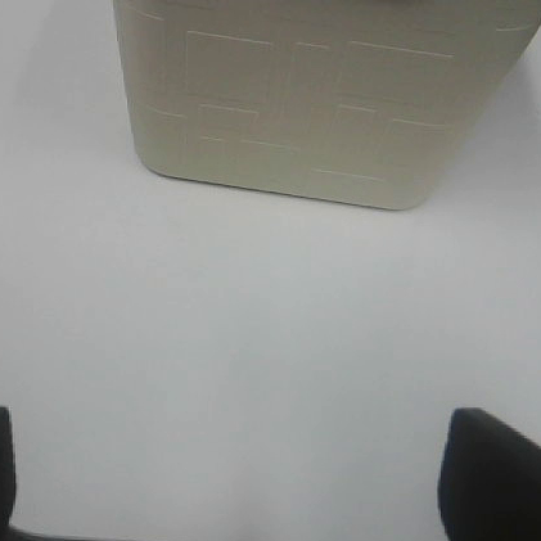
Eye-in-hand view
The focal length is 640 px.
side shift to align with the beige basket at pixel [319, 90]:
right: 5.7 centimeters
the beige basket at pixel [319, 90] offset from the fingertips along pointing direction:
28.0 centimeters
